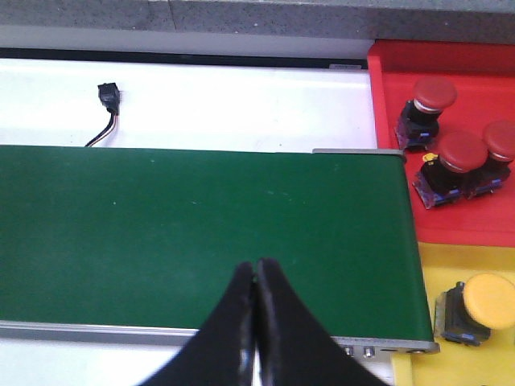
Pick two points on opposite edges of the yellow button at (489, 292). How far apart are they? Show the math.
True span ≈ 3.6 cm
Edges: (489, 273), (489, 327)
Span in the image = 327 - 273 = 54 px
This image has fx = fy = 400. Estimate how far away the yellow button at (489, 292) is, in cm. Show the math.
Distance = focal length × true span / span in the image = 400 × 3.6 / 54 = 26.7 cm
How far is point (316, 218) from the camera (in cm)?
30.8
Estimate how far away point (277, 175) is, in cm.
32.7
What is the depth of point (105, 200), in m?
0.319
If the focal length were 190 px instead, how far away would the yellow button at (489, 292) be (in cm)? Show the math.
Distance = focal length × true span / span in the image = 190 × 3.6 / 54 = 12.7 cm
